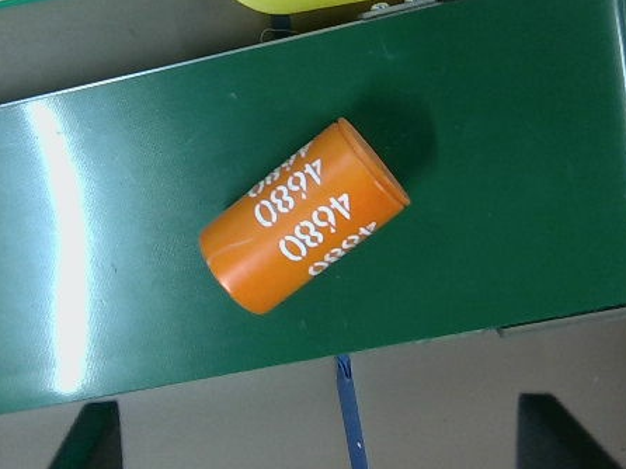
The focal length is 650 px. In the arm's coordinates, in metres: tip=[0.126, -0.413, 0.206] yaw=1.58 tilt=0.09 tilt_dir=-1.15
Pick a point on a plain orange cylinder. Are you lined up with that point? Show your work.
Plain orange cylinder: at (327, 198)
Going straight down, the gripper lands at: (317, 278)
Gap right in the image: about 0.004 m
Gap up in the image: about 0.035 m
Image right, in the arm's axes = (cos(yaw), sin(yaw)) = (cos(1.58), sin(1.58)) = (-0.009, 1.000)
Image up, in the arm's axes = (-sin(yaw), cos(yaw)) = (-1.000, -0.009)
Move = gap right * image right + gap up * image up = 0.004 * (-0.009, 1.000) + 0.035 * (-1.000, -0.009) = (-0.035, 0.004) m
New position = tip + move = (0.126, -0.413) + (-0.035, 0.004) = (0.091, -0.409) m
Length of the move = sqrt((-0.035)^2 + 0.004^2) = 0.035 m
Lined up (within 0.02 m)? 0.035 >= 0.02, so no
